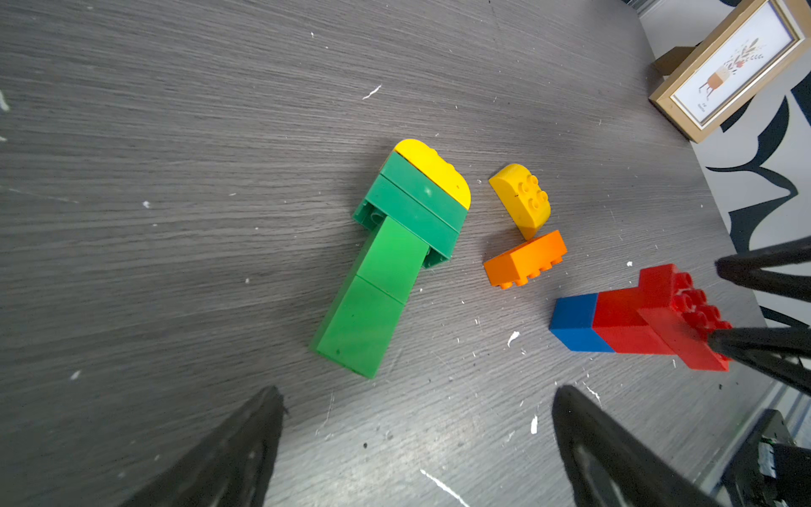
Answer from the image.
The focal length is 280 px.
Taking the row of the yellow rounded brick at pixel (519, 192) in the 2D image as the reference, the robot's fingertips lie below it.
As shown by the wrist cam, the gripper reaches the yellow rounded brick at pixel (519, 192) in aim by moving up.
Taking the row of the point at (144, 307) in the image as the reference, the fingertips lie below it.
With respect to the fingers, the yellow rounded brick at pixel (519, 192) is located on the right.
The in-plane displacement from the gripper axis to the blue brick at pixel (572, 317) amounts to 13.1 centimetres right and 6.7 centimetres down.
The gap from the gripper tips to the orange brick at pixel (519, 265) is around 13.6 centimetres.
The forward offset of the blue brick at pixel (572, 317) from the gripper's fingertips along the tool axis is 11.9 centimetres.
